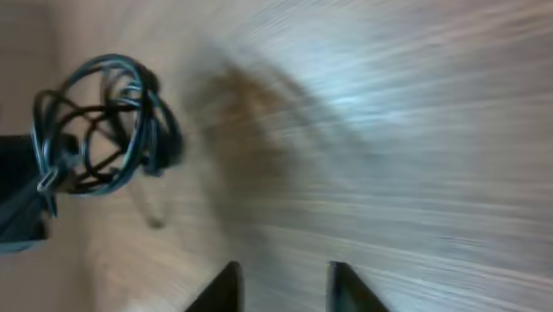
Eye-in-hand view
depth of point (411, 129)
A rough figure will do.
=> 14 cm
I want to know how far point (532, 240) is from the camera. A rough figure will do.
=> 11 cm
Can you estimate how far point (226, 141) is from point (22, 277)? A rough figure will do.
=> 76 cm
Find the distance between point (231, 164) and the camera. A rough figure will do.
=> 25 cm
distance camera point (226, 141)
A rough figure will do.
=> 25 cm
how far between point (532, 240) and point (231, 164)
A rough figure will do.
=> 19 cm
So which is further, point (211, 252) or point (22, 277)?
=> point (22, 277)
